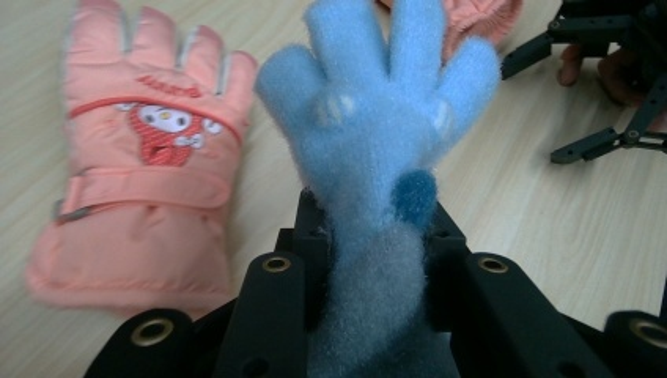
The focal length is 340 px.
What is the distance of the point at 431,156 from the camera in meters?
0.088

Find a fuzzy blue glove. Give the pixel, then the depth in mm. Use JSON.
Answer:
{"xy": [378, 134], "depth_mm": 83}

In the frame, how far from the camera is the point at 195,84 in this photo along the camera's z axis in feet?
0.679

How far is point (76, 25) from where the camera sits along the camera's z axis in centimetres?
19.4

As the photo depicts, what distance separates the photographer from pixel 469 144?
0.261 m

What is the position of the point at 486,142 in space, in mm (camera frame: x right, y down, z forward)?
(119, -36, 264)

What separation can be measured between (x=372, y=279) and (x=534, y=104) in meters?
0.284

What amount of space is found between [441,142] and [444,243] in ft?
0.087

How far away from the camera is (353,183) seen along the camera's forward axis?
82mm

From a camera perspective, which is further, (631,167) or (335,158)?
(631,167)

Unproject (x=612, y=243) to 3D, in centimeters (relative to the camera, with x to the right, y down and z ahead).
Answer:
(20.1, 3.9, 24.4)

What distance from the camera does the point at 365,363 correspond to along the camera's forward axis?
7.0 cm

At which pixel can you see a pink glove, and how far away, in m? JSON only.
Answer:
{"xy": [142, 166], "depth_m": 0.171}

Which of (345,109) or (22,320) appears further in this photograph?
(22,320)

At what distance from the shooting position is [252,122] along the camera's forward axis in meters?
0.241

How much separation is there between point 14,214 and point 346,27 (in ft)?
0.718

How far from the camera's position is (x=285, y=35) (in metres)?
0.278

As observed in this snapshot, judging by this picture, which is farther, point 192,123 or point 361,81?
point 192,123

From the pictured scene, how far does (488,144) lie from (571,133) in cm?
8.1
